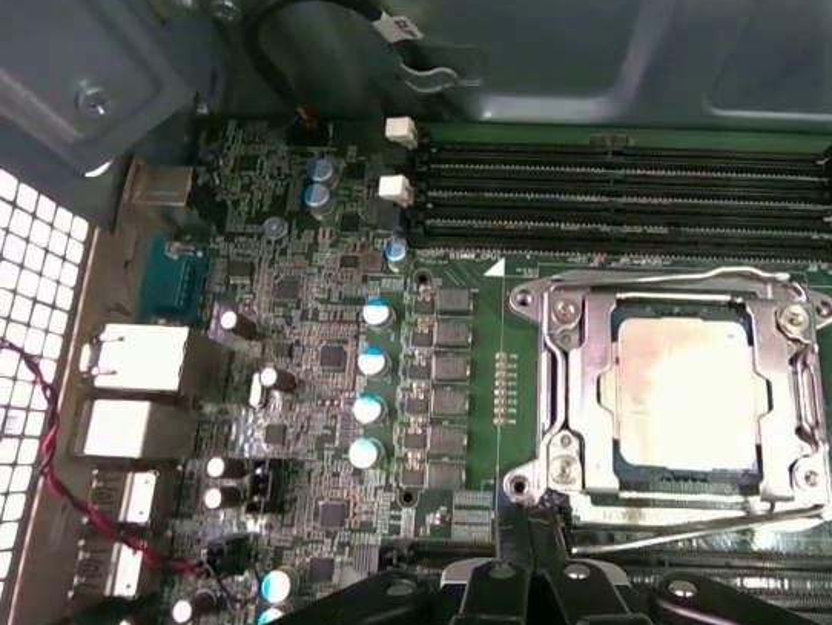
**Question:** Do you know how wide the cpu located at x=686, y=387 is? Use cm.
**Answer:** Close to 4.9 cm.

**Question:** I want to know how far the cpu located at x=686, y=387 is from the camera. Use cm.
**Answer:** It's about 17.8 cm away.

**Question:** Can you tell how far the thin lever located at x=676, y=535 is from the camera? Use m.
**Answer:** Looks like 0.173 m.

